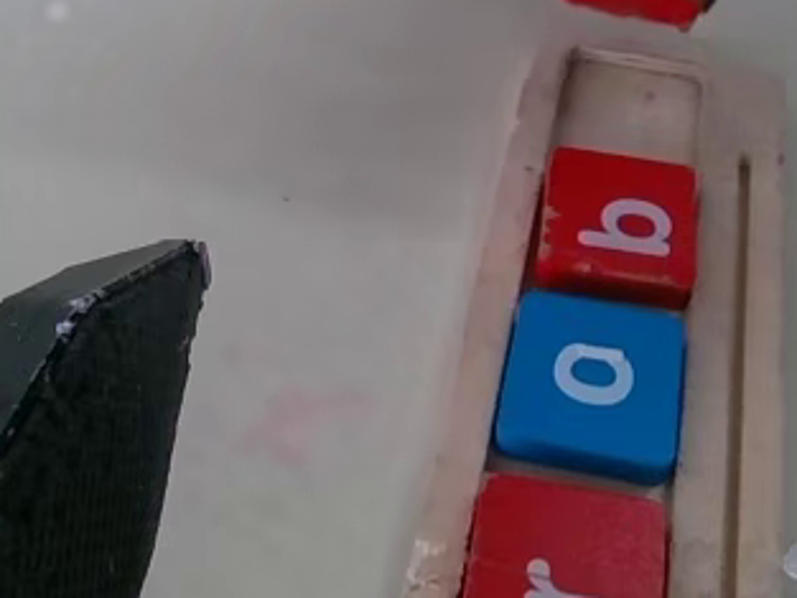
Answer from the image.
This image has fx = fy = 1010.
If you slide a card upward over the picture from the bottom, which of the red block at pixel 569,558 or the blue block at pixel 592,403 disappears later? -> the blue block
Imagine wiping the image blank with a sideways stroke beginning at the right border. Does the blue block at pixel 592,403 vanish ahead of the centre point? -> yes
